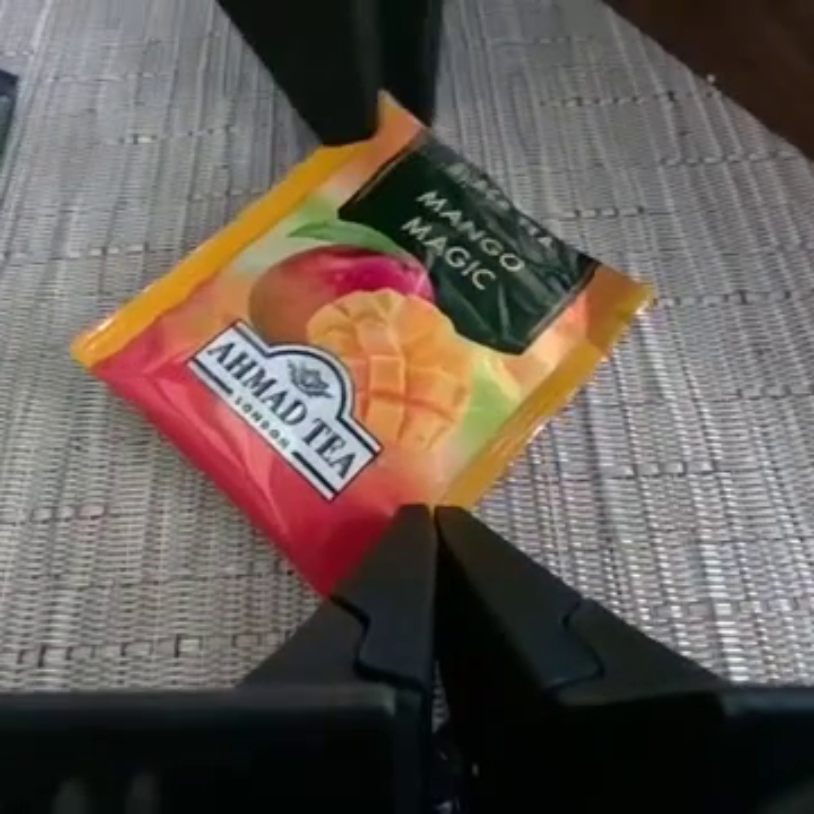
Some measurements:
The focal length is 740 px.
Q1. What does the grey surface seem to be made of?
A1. It seems to be made of a woven material.

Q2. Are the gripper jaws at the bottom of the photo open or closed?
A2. They look closed.

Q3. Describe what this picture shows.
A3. A colourful Ahmad Tea mango tea sachet lies on a grey woven surface, with black gripper jaws in front of it.

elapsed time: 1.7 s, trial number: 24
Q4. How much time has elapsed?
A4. 1.7 s

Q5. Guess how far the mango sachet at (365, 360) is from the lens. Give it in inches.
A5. 4.6 inches

